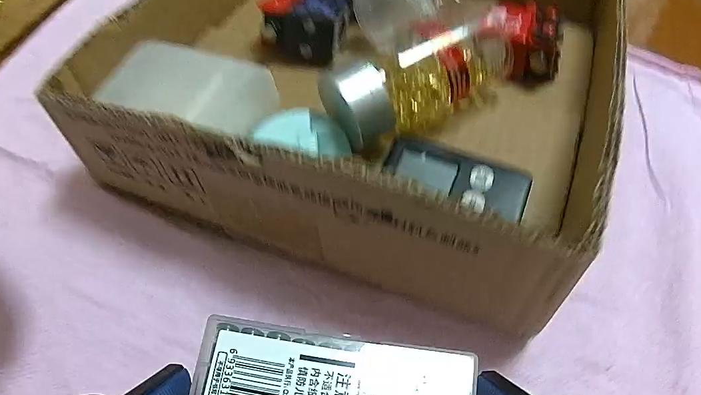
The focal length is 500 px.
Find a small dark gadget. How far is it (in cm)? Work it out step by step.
Pixel: (484, 185)
Edges: (388, 156), (526, 200)
Apparent size = sqrt((526 - 388)^2 + (200 - 156)^2) = 145 px
Physical size ≈ 6.7 cm
Distance = focal length * physical size / apparent size = 500 * 6.7 / 145 = 23.1 cm
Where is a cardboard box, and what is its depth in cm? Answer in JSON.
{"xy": [351, 219], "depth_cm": 17.5}
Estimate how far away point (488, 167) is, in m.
0.215
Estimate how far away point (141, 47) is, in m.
0.239
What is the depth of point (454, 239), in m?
0.158
